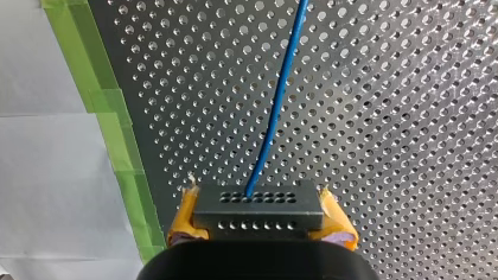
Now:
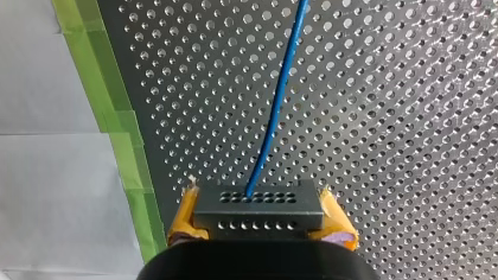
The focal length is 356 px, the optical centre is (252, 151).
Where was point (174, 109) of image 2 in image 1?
[163, 86]
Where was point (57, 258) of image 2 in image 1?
[49, 244]
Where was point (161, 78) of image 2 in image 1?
[148, 54]
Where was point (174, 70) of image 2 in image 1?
[161, 45]
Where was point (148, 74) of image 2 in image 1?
[134, 49]
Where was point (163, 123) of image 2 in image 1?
[151, 102]
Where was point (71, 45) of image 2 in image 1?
[53, 20]
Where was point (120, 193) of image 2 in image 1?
[110, 176]
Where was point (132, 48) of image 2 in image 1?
[116, 22]
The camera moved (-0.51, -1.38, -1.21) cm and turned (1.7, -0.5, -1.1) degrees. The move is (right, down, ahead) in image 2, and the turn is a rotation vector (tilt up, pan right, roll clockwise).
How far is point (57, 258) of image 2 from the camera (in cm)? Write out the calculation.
Match in image 1: (49, 244)
Lens distortion: small
Corrected for the turn = (49, 244) rotated by (-1.7, 0.5, 1.1) degrees = (50, 251)
Disparity in x = 50 - 57 = -7 px, too small to triangulate
Estimated depth ≈ 56.5 cm
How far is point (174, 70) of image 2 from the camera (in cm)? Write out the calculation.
Match in image 1: (161, 45)
Lens distortion: small
Corrected for the turn = (161, 45) rotated by (-1.7, 0.5, 1.1) degrees = (167, 55)
Disparity in y = 55 - 70 = -15 px
Pixels from centre = 55 - 151 = -96 px
Depth = (focal length * move down - pixels from centre * move ahead) / disparity = (356 * (-1.38) - (-96) * (-1.21)) / (-15) = (-491.28 - 116.16) / (-15) = -607.44 / (-15) = 40.5 cm
